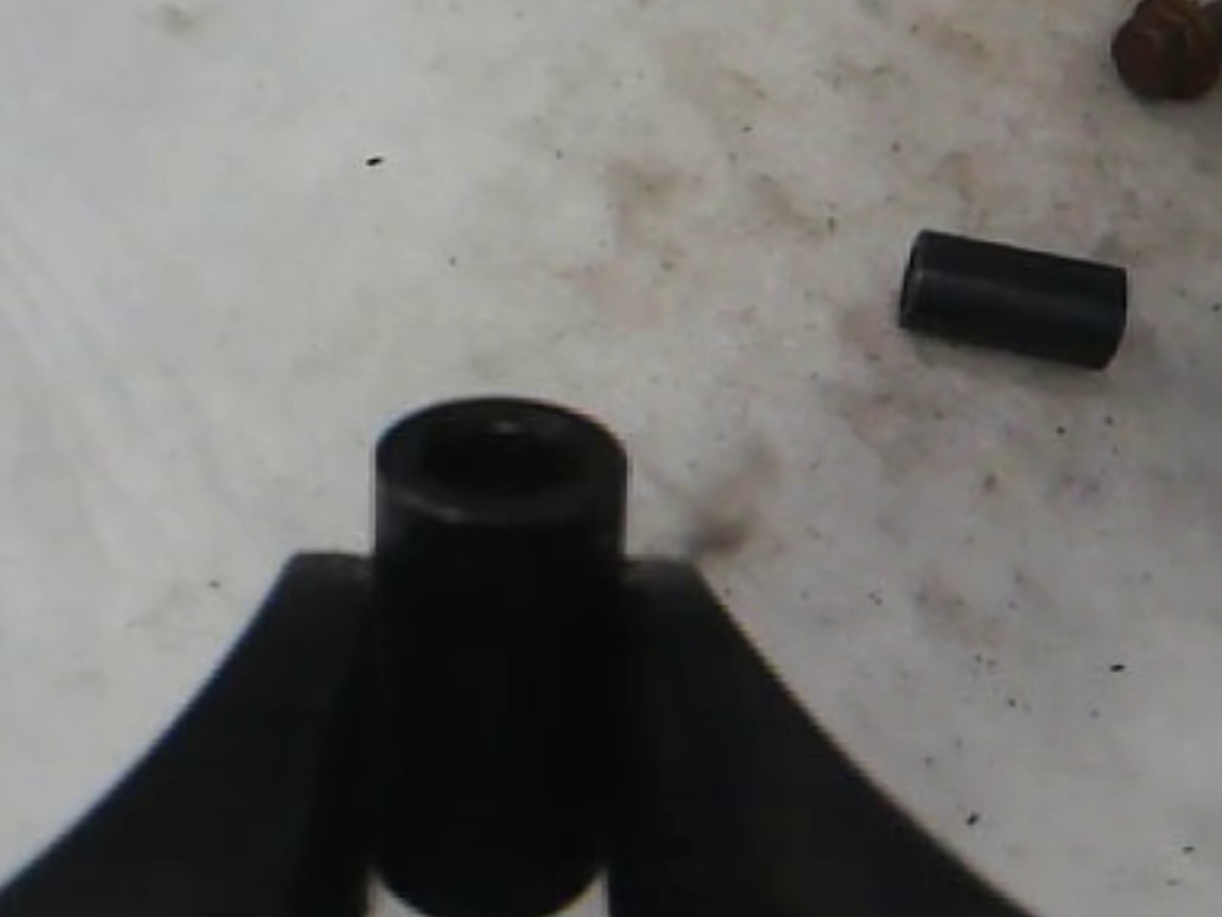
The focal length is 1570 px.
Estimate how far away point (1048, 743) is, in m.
0.241
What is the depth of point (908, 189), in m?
0.289
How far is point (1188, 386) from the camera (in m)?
0.267
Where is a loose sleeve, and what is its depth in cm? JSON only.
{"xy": [1010, 300], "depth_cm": 26.1}
